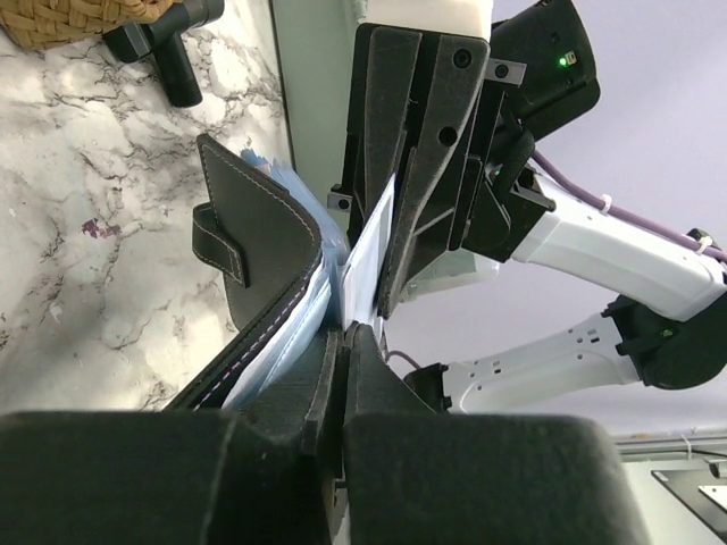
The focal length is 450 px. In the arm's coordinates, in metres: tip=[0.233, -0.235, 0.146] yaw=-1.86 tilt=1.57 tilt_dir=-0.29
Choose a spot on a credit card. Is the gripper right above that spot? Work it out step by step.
Credit card: pixel (366, 259)
Where the gripper would land: (25, 383)
Error right in the picture ~ -0.017 m (measured in the arm's xy plane; from this camera angle, the point appears right of the landing spot)
Error up in the picture ~ 0.017 m
Picture right, in the arm's axes = (cos(yaw), sin(yaw)) = (cos(-1.86), sin(-1.86)) = (-0.285, -0.958)
Picture up, in the arm's axes = (-sin(yaw), cos(yaw)) = (0.958, -0.285)
Move = error right * picture right + error up * picture up = -0.017 * (-0.285, -0.958) + 0.017 * (0.958, -0.285) = (0.021, 0.011) m
Target = tip + move = (0.233, -0.235) + (0.021, 0.011) = (0.254, -0.224) m
Distance to move = sqrt(0.021**2 + 0.011**2) = 0.024 m
Lined up (within 0.02 m)? 0.024 >= 0.02, so no
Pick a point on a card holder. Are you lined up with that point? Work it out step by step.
Card holder: pixel (255, 239)
Where the gripper would land: (25, 383)
Error right in the picture ~ -0.025 m (measured in the arm's xy plane; from this camera angle, the point appears right of the landing spot)
Error up in the picture ~ 0.028 m
Picture right, in the arm's axes = (cos(yaw), sin(yaw)) = (cos(-1.86), sin(-1.86)) = (-0.285, -0.958)
Picture up, in the arm's axes = (-sin(yaw), cos(yaw)) = (0.958, -0.285)
Move = error right * picture right + error up * picture up = -0.025 * (-0.285, -0.958) + 0.028 * (0.958, -0.285) = (0.034, 0.016) m
Target = tip + move = (0.233, -0.235) + (0.034, 0.016) = (0.267, -0.219) m
Distance to move = sqrt(0.034**2 + 0.016**2) = 0.038 m
Lined up (within 0.02 m)? 0.038 >= 0.02, so no
